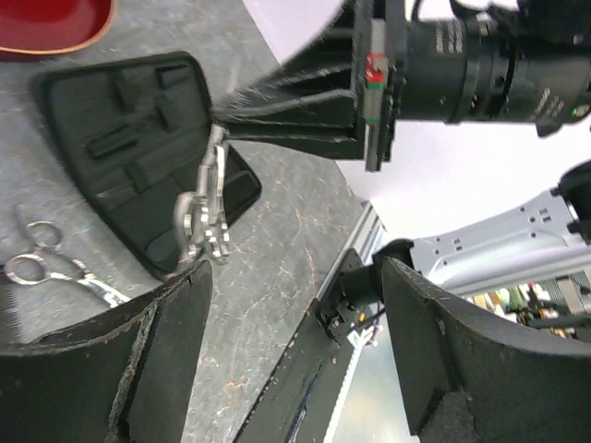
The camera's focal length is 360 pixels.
[request] how far is the black case seen at (127,120) off the gripper centerline, left or right?
[reply] Left 6.8 inches
[request] how far is the comb seen at (11,328) off the gripper centerline, left or right?
[reply] Left 7.9 inches
[request] Distance the end effector must still advance to draw even with the comb seen at (11,328)?
[reply] 0.9 inches
